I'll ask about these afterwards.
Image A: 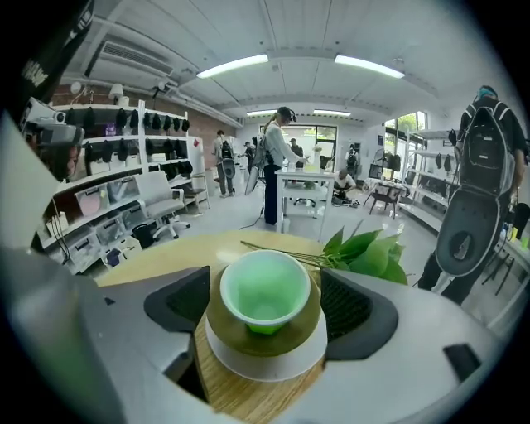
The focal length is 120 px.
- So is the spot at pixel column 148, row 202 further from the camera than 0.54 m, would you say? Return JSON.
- {"result": true}
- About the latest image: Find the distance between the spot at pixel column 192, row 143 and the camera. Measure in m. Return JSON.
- {"result_m": 2.26}
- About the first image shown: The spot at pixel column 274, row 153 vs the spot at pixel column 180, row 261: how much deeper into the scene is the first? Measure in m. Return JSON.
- {"result_m": 1.17}
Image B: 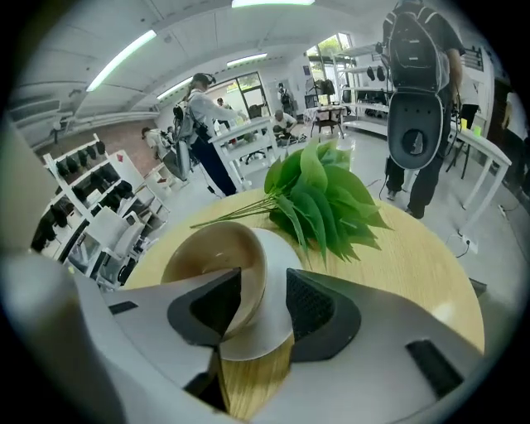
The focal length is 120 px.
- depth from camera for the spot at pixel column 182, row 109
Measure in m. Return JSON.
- {"result_m": 0.88}
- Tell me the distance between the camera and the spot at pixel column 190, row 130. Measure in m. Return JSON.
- {"result_m": 1.02}
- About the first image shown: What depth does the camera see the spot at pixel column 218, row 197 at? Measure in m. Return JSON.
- {"result_m": 3.09}
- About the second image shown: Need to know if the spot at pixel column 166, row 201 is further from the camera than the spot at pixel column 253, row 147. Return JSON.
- {"result": true}
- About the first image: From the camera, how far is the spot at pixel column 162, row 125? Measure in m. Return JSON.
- {"result_m": 1.48}
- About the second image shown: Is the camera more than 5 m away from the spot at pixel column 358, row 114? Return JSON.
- {"result": false}
